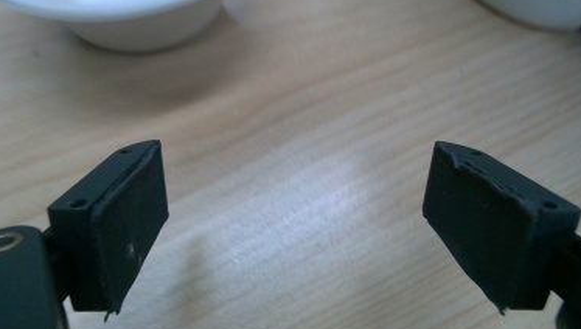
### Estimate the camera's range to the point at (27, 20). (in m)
~0.175 m.

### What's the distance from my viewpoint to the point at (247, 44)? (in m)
~0.178 m.

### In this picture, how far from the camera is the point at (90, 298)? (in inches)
~2.6 in.

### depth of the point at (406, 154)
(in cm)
~15.0 cm.

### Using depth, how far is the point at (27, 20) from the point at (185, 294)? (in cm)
~17.4 cm.

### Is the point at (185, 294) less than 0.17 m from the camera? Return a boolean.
True

